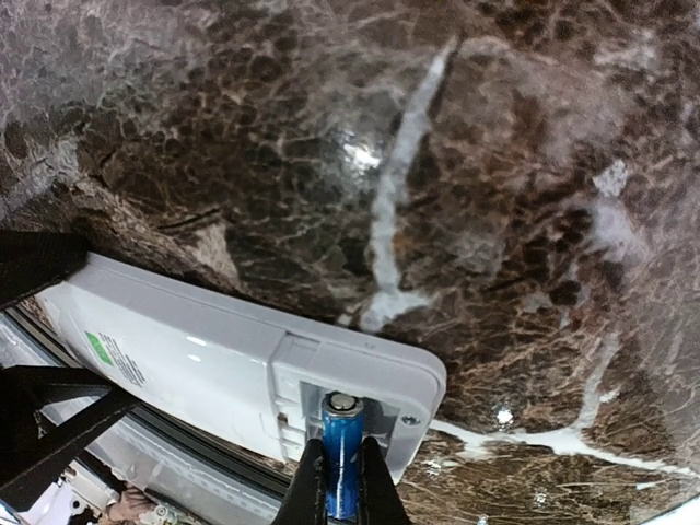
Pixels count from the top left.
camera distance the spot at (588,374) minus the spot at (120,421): -14 cm.
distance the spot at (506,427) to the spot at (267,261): 7 cm.
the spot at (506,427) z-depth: 9 cm.
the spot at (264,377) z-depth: 8 cm.
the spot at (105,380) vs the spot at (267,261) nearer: The spot at (267,261).
